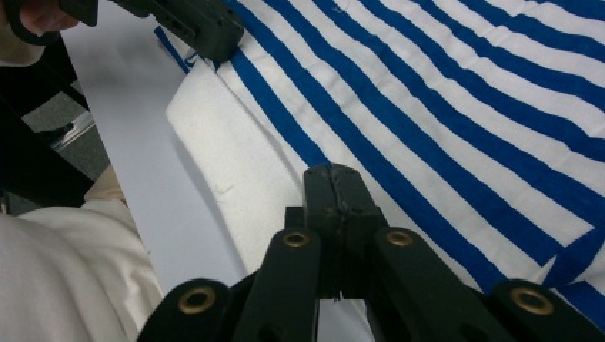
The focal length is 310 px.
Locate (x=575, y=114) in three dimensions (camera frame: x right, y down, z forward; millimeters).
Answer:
(99, -20, 111)

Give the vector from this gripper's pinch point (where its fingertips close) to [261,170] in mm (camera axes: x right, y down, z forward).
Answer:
(-25, -7, 12)

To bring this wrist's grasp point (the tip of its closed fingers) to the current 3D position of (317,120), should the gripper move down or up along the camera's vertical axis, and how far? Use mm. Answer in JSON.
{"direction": "up", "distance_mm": 29}

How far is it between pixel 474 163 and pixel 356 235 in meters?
0.067

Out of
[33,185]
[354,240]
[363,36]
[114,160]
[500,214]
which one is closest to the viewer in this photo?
[354,240]

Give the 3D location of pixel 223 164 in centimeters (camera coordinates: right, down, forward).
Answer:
(-3.3, -0.3, 12.9)

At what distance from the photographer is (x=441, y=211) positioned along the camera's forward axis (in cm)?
11.1

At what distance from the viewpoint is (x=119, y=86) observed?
21.9cm

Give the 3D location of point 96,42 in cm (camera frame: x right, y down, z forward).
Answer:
(-16.8, -10.6, 25.2)

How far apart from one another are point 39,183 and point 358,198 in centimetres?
44.4

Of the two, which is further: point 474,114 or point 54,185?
point 54,185

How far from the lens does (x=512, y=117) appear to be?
119mm

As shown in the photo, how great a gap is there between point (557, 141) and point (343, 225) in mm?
89

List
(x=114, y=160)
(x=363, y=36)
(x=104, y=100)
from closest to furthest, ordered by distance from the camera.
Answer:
(x=363, y=36)
(x=114, y=160)
(x=104, y=100)

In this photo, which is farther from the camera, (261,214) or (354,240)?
(261,214)

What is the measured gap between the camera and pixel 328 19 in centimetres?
16.2

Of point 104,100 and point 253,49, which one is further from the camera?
point 104,100

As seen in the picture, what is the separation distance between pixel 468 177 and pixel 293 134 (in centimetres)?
7.1

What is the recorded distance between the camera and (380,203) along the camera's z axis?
11.7 cm

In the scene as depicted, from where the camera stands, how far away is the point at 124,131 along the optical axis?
198 mm

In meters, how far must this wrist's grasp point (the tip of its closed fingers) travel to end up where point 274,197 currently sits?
0.020

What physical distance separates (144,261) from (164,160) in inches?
3.33

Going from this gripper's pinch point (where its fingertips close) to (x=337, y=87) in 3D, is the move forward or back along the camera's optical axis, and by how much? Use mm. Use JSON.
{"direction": "forward", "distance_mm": 28}

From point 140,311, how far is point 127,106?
0.134 meters

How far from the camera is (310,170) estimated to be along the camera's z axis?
106 millimetres

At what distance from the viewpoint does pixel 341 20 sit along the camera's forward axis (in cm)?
16.0

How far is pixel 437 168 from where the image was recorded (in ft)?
0.384
